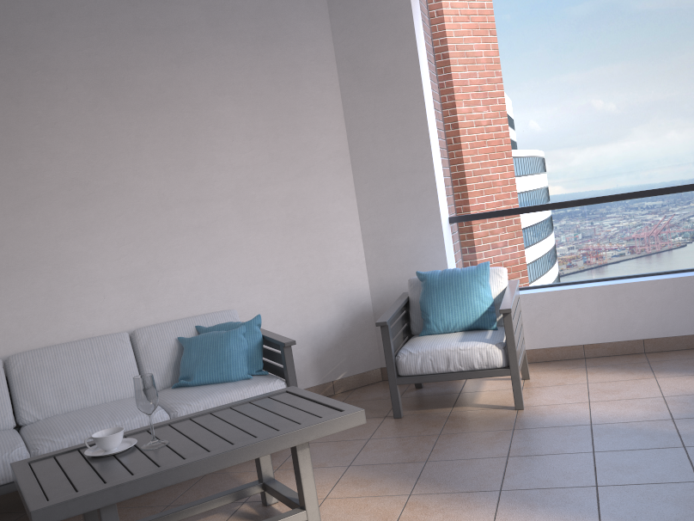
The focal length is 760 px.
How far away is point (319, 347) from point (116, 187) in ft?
5.62

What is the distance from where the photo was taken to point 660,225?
205 inches

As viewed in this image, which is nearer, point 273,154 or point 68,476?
point 68,476

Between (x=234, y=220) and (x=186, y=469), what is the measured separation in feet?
8.15

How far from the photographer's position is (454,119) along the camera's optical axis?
783 cm

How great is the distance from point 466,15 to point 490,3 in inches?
14.3

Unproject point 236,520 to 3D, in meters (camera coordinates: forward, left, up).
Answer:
(3.39, 0.49, -1.15)

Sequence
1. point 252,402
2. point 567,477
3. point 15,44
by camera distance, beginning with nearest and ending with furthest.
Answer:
point 567,477 → point 252,402 → point 15,44

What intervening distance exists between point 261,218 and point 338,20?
1.51m

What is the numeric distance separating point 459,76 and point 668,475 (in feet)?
18.0

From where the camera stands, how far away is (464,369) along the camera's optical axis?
440cm

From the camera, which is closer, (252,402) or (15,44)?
(252,402)

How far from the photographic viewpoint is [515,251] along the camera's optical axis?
5.51 m

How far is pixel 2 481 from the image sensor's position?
3623mm

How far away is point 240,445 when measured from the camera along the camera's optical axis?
2866mm

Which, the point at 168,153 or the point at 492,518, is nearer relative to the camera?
the point at 492,518

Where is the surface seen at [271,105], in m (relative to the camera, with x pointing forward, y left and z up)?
(5.14, 0.50, 1.04)

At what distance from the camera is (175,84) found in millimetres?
4836

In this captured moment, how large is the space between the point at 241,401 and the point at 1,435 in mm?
1328

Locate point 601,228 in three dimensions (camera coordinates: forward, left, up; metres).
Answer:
(5.32, -1.80, 0.23)

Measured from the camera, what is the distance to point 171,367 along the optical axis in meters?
4.50

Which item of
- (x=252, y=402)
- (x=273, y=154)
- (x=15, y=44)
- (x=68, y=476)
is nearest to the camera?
(x=68, y=476)

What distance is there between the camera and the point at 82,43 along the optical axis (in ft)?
15.0
